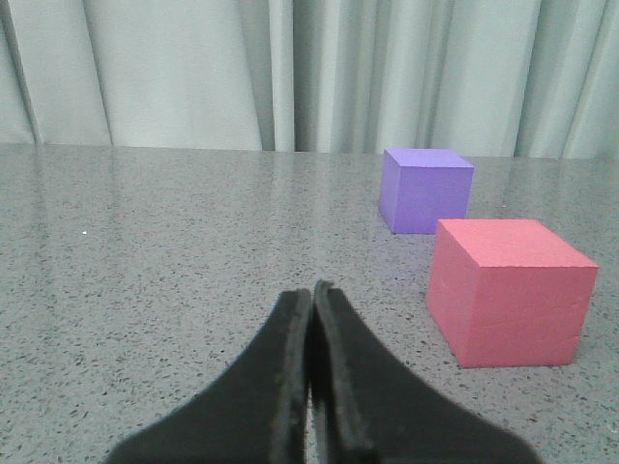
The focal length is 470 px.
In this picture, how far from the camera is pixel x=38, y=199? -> About 44.3 cm.
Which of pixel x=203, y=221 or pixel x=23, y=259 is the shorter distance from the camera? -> Pixel x=23, y=259.
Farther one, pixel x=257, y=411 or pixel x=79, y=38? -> Pixel x=79, y=38.
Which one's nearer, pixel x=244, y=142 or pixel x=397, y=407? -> Pixel x=397, y=407.
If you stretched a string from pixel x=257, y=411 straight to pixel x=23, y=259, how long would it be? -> About 33.2 cm.
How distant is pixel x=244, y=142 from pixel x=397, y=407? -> About 59.7 cm.
